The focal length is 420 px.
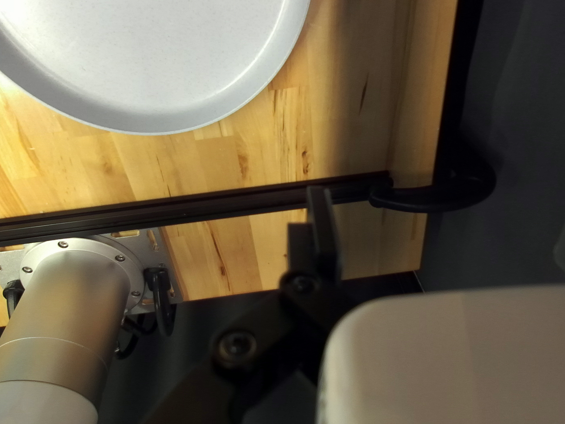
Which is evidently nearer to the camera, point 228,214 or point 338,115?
point 338,115

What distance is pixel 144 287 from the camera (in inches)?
18.52

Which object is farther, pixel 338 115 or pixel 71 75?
pixel 338 115

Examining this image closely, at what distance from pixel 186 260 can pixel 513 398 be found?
42.5 cm

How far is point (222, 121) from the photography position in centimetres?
36.4

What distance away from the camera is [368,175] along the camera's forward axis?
411 millimetres

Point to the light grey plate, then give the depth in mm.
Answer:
(138, 55), 321 mm

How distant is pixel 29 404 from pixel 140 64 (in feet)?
0.87

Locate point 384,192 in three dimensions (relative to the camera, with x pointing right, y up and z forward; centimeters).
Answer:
(9.7, 1.9, 40.0)

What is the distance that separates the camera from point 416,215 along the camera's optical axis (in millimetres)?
450

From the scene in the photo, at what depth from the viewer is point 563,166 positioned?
0.35 metres

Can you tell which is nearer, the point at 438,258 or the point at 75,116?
the point at 75,116

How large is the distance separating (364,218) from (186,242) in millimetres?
193

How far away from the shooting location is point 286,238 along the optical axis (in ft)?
1.49

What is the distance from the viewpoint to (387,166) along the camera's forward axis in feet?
1.34

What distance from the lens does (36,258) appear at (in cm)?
43.1

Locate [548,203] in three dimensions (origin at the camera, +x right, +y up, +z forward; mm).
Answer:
(238, 8, 377)

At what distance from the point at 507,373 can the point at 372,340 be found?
2.0cm
